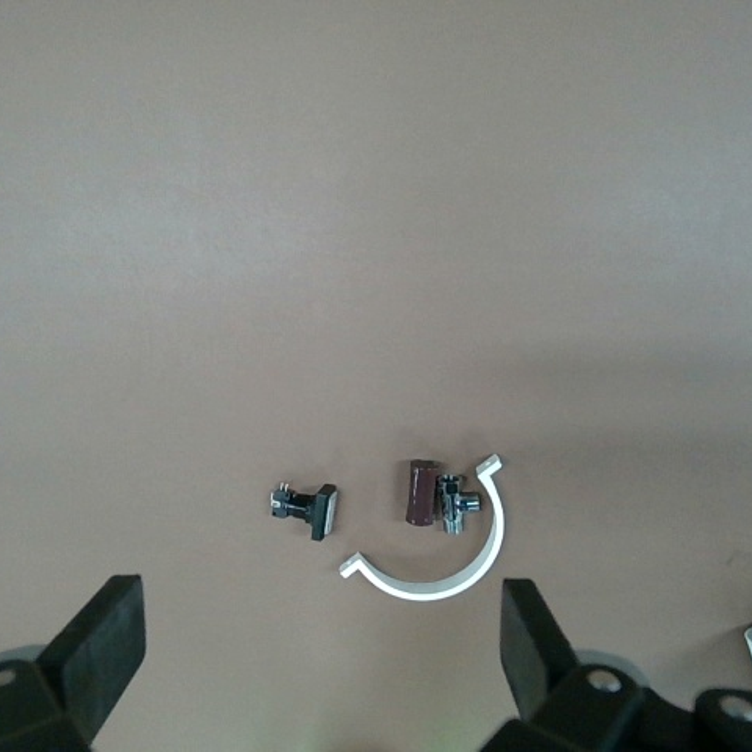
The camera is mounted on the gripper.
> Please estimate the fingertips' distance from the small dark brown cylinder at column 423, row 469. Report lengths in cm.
43.9 cm
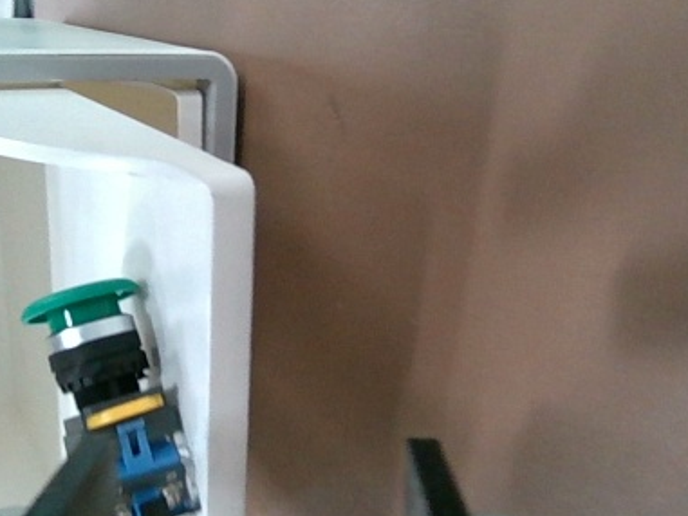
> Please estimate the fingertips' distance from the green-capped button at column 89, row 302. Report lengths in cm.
9.5 cm
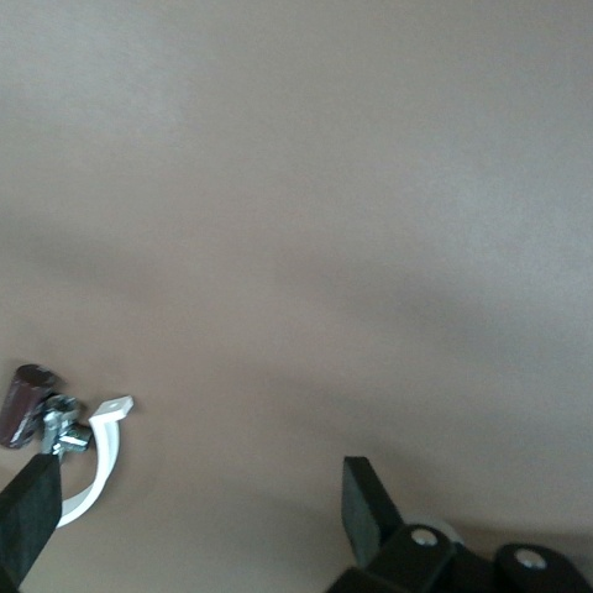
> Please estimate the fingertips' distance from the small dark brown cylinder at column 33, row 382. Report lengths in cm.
23.5 cm
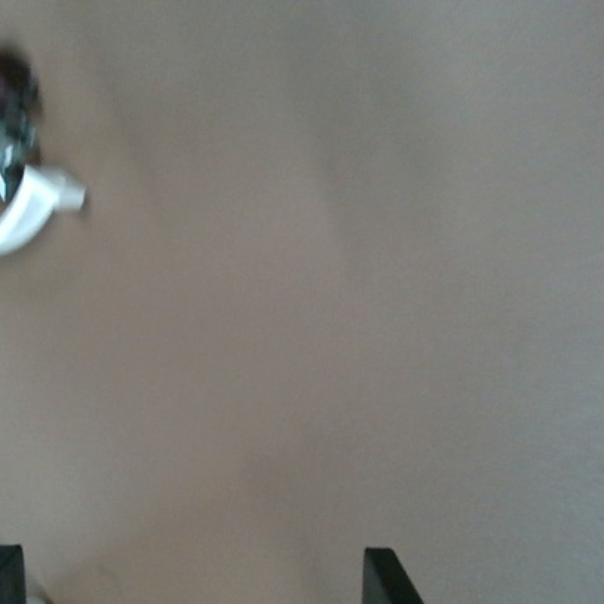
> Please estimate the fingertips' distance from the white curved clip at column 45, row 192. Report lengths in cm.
23.8 cm
